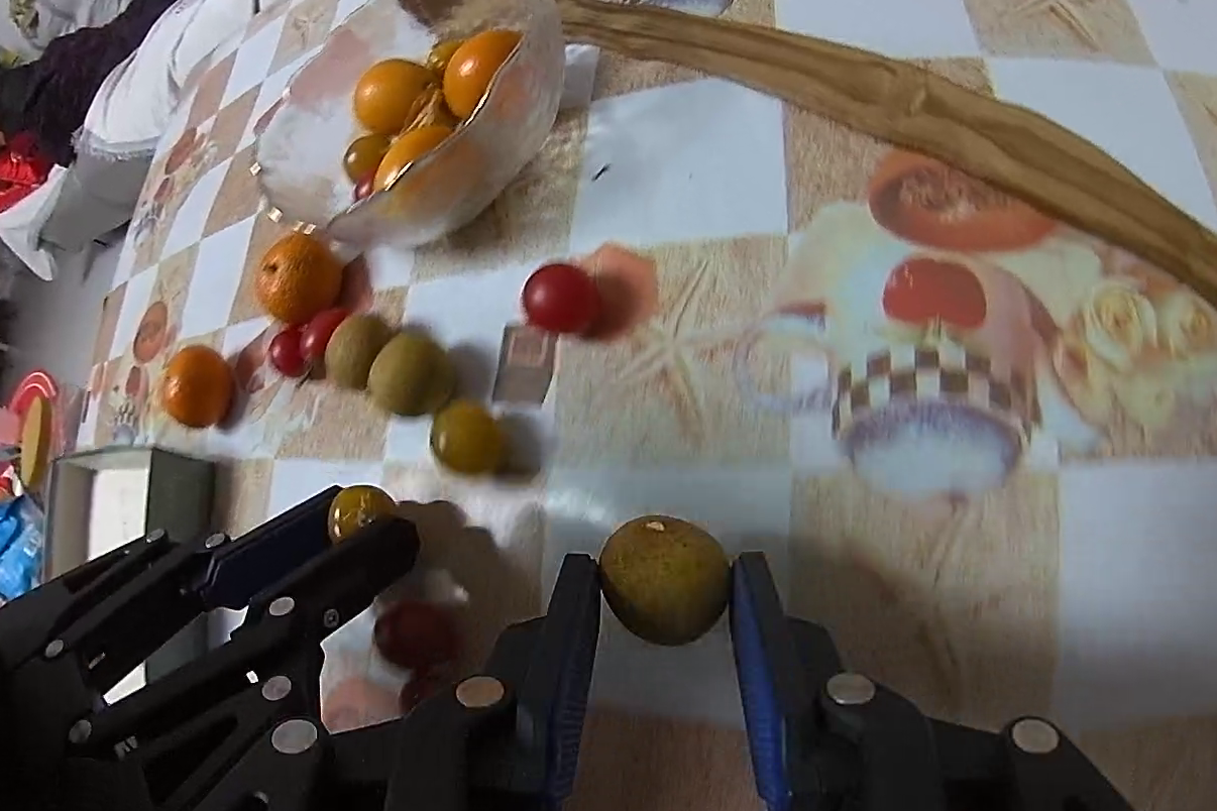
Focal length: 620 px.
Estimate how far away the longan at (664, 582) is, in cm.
11.8
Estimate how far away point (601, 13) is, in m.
0.195
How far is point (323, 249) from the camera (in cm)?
20.3
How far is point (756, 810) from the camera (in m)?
0.130
